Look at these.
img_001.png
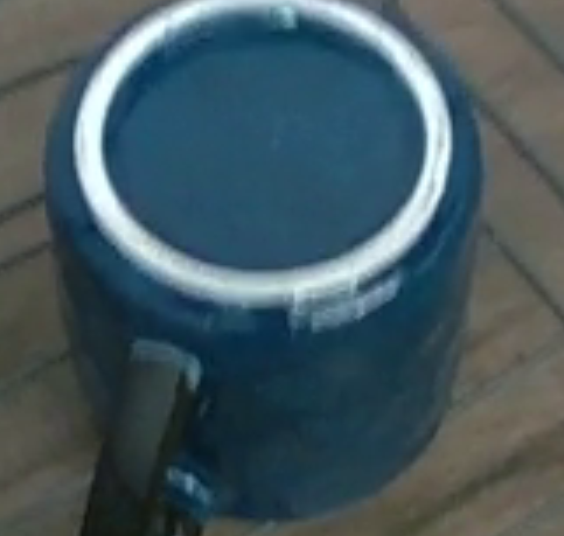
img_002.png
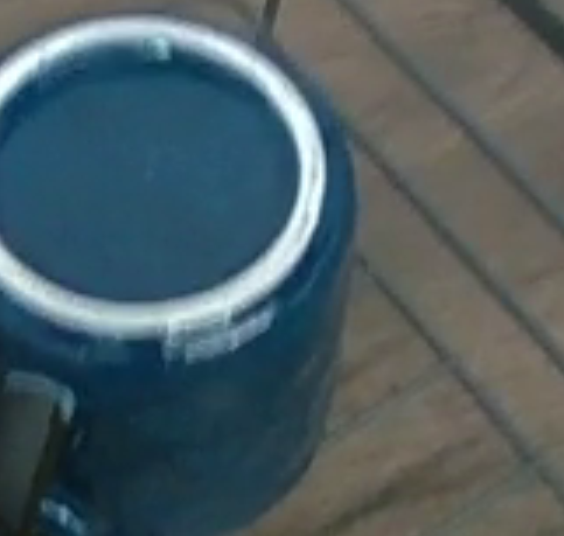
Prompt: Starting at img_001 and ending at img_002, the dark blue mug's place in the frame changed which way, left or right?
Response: Left.

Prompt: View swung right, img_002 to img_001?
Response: No.

